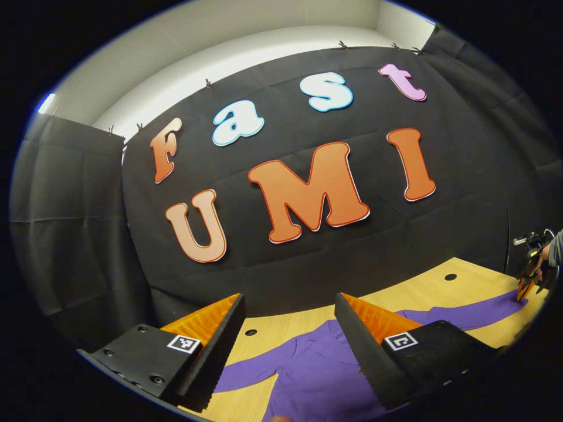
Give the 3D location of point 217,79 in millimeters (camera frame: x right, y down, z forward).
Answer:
(-388, -887, 803)

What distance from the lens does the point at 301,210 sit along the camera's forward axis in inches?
26.68

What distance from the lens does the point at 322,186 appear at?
65.5 centimetres

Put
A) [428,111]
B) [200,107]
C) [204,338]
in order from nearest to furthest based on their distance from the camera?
[204,338] < [428,111] < [200,107]

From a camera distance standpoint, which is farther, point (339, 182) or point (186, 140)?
point (186, 140)

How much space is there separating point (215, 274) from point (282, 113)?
852mm

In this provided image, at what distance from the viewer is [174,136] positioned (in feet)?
2.724

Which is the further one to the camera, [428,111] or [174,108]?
[174,108]

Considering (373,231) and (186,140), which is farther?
(186,140)

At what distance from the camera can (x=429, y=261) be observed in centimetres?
60.4

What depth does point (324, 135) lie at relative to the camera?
0.648 metres

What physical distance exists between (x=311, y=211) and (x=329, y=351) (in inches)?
21.86

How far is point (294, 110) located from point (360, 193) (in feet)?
1.521

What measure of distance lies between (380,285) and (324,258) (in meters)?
0.293

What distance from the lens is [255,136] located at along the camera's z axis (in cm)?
70.9

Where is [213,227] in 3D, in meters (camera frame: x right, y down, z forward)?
(-0.295, 0.078, 0.770)

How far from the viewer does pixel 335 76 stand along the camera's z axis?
613mm

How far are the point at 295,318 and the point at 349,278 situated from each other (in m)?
0.314

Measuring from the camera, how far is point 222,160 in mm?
747

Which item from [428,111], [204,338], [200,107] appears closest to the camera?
[204,338]

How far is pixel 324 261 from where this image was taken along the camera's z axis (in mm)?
689

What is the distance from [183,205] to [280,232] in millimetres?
486

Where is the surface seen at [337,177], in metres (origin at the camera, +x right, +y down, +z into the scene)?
(0.200, -0.136, 0.643)
